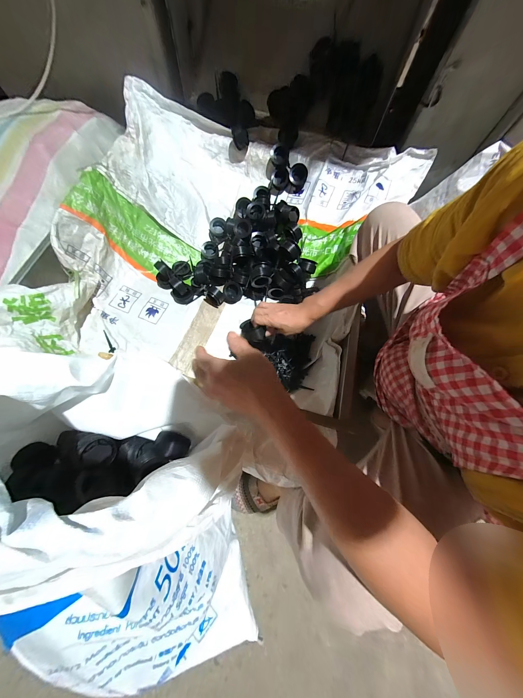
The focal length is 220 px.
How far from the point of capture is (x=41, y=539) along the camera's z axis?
159mm

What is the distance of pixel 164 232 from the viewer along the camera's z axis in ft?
2.424

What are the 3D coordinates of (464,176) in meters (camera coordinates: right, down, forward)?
(0.469, -0.397, 0.512)

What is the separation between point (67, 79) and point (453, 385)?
5.961ft

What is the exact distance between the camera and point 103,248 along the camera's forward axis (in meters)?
0.660

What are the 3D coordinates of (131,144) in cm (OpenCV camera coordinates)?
(-39.8, -62.6, 68.2)

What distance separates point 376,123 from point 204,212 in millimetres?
710

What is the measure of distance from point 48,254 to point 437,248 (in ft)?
2.896

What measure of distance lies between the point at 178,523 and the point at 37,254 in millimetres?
737

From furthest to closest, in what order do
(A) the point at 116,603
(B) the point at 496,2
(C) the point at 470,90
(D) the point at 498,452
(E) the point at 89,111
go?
(E) the point at 89,111, (C) the point at 470,90, (B) the point at 496,2, (A) the point at 116,603, (D) the point at 498,452

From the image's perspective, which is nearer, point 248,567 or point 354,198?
point 248,567

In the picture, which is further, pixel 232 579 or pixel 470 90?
pixel 470 90

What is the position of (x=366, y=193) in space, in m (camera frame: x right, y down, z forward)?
(0.311, -0.460, 0.659)

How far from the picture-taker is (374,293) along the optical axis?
411 mm

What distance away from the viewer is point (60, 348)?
1.942ft

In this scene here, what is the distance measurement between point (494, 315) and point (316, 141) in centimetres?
84.0

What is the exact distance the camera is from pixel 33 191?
643 mm

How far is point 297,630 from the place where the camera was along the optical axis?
0.517 m

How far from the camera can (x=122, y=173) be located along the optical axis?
65.4cm

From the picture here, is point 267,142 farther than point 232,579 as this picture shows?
Yes

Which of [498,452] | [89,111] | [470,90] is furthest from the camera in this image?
[89,111]

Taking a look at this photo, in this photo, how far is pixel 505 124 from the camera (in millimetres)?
553

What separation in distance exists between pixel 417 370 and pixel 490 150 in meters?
0.613
